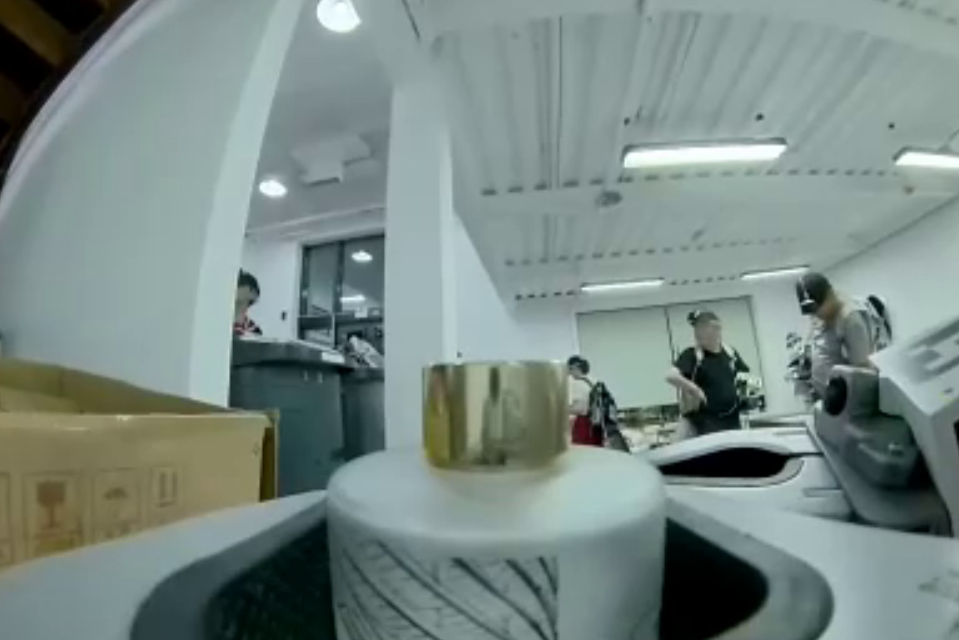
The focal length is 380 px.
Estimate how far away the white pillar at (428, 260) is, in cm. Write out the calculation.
Physical span ≈ 26.5 cm
Endpoints: (388, 260), (453, 260)
Apparent span = 453 - 388 = 65 px
Distance from the camera = focal length · physical span / apparent span = 380 · 26.5 / 65 = 154.9 cm
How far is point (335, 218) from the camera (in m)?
6.86
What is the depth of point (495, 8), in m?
1.34
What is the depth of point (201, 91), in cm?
70.1
